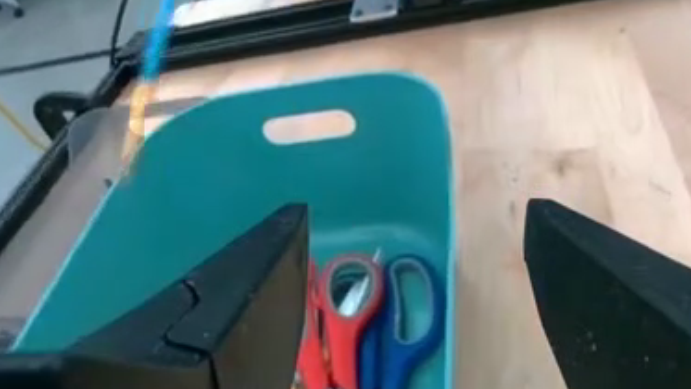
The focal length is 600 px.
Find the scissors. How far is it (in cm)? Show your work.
Pixel: (395, 351)
Endpoints: (364, 339), (424, 359)
Span in the image = √((424 - 364)² + (359 - 339)²) = 63 px
Actual span ≈ 3.4 cm
Distance from the camera = focal length · actual span / span in the image = 600 · 3.4 / 63 = 32.4 cm
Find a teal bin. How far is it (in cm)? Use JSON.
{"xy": [213, 175], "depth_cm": 39.0}
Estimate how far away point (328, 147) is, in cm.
38.1
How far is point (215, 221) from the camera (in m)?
0.398
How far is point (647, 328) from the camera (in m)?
0.068
